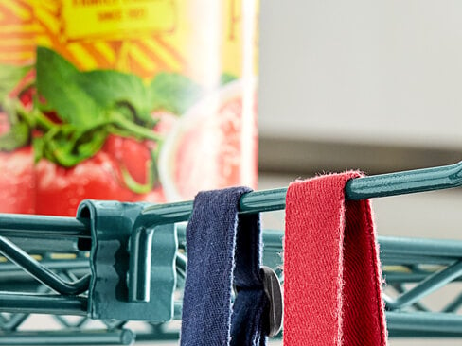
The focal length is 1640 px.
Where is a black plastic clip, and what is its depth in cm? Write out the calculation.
Pixel: (273, 300)
Opposite edges: (267, 266), (277, 334)
Apparent size = √((277 - 267)² + (334 - 266)²) = 69 px
Physical size ≈ 2.5 cm
Distance from the camera = focal length · physical size / apparent size = 1640 · 2.5 / 69 = 59.4 cm
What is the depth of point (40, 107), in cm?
68.5
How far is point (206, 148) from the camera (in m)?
0.688
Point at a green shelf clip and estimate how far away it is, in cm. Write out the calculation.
Pixel: (117, 264)
Opposite edges: (102, 201), (148, 320)
Apparent size = √((148 - 102)² + (320 - 201)²) = 128 px
Physical size ≈ 5.0 cm
Distance from the camera = focal length · physical size / apparent size = 1640 · 5.0 / 128 = 64.1 cm
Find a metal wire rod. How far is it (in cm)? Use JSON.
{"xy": [353, 193], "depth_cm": 55.0}
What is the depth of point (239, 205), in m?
0.593
